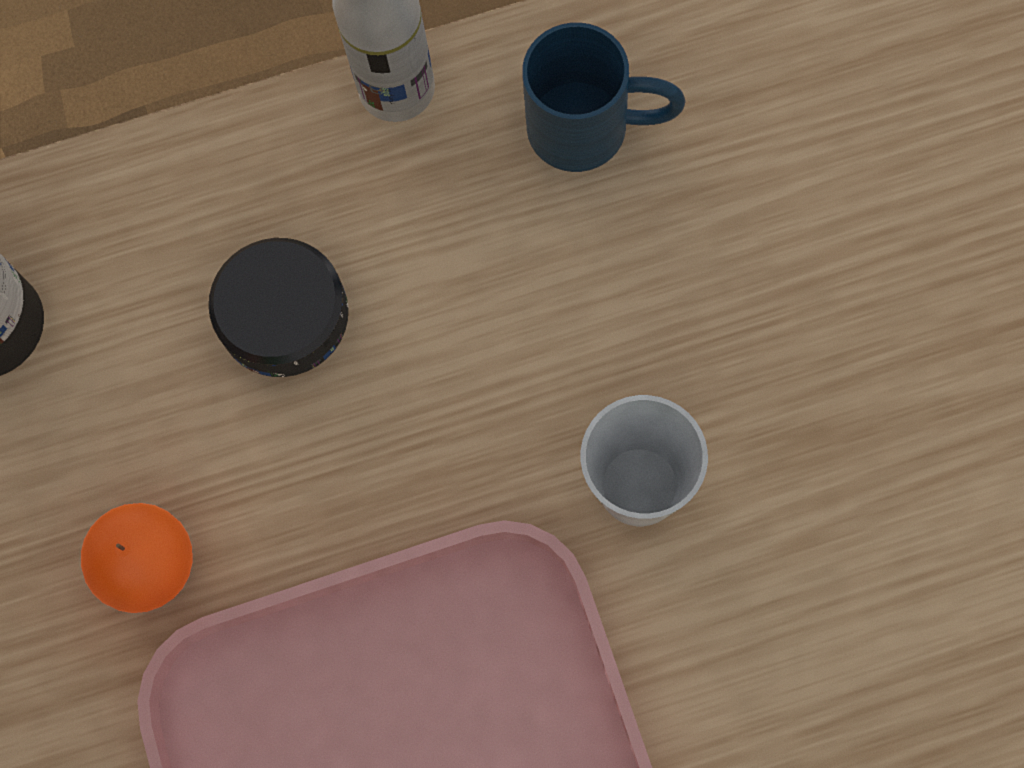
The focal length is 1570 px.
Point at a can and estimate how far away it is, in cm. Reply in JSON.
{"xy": [278, 307], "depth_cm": 98.0}
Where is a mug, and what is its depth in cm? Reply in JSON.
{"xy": [584, 85], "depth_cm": 104.8}
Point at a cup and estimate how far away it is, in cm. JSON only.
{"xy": [643, 458], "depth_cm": 97.4}
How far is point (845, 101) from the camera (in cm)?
104.1
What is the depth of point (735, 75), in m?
1.050
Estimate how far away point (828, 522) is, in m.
0.962
